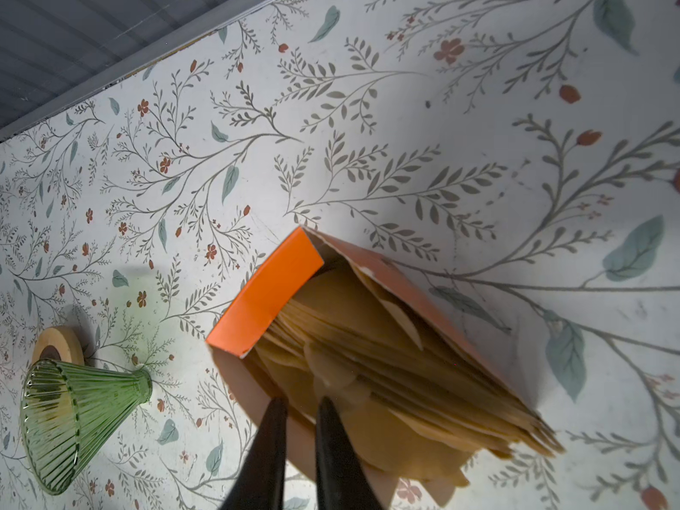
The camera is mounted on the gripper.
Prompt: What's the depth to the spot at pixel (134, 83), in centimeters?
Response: 29.3 cm

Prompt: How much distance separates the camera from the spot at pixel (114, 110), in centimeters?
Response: 30.5 cm

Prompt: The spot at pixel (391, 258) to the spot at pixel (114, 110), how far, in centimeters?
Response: 35.9 cm

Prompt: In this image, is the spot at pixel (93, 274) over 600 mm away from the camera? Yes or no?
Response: no

